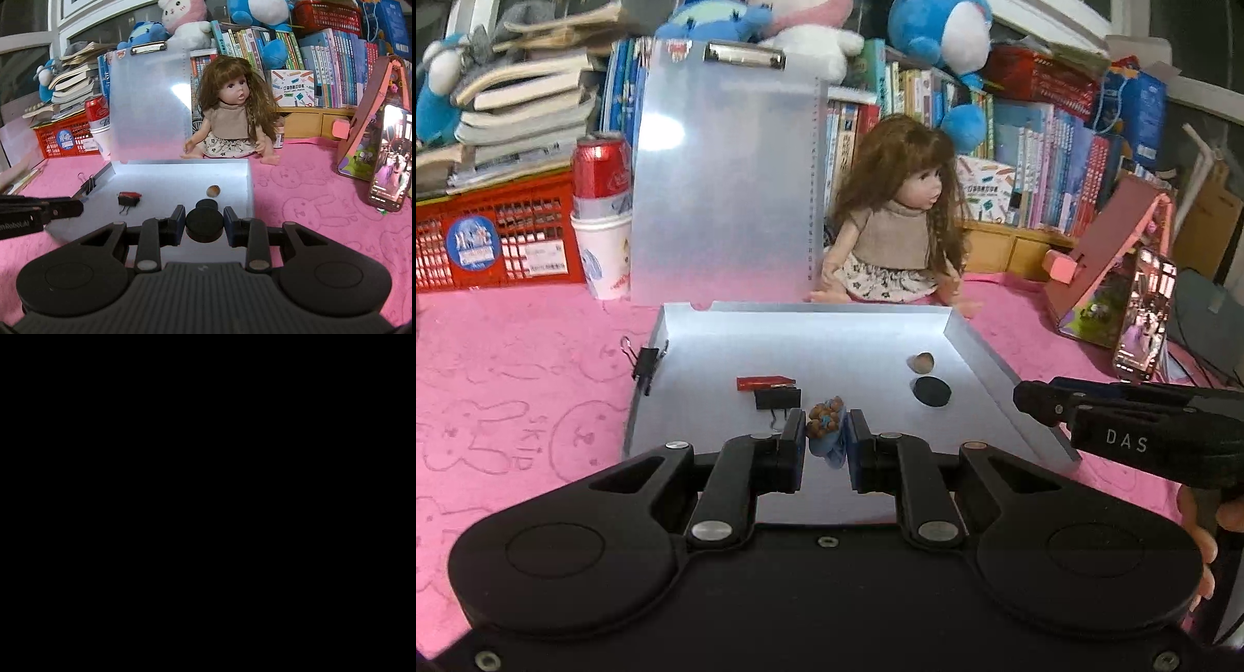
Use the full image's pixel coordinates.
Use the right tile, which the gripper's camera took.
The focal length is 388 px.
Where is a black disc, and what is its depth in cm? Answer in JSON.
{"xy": [932, 391], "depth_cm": 31.7}
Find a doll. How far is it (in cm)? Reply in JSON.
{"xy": [901, 227], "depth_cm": 44.2}
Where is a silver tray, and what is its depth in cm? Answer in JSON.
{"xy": [981, 347], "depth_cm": 35.3}
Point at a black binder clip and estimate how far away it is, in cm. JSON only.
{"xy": [776, 399], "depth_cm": 27.7}
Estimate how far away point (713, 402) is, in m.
0.274
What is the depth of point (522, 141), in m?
0.297
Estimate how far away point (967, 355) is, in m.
0.371
